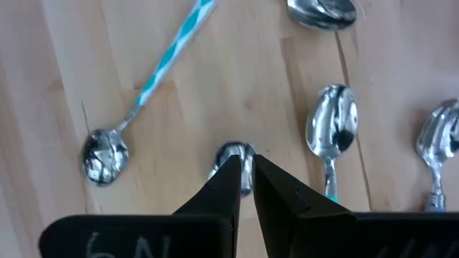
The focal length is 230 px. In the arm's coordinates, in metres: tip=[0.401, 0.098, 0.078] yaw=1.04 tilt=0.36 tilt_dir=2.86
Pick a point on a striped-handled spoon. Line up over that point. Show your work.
Striped-handled spoon: pixel (159, 73)
Going straight down, the gripper lands at: (251, 150)
Error right in the image ~ -0.071 m
Error up in the image ~ 0.059 m
Image right, in the arm's axes = (cos(yaw), sin(yaw)) = (cos(1.04), sin(1.04)) = (0.506, 0.862)
Image up, in the arm's axes = (-sin(yaw), cos(yaw)) = (-0.862, 0.506)
Move = error right * image right + error up * image up = -0.071 * (0.506, 0.862) + 0.059 * (-0.862, 0.506) = (-0.087, -0.031) m
Goal = tip + move = (0.401, 0.098) + (-0.087, -0.031) = (0.314, 0.067) m
Distance to move = sqrt((-0.087)**2 + (-0.031)**2) = 0.092 m
Already lined up (within 0.02 m)? 0.092 >= 0.02, so no
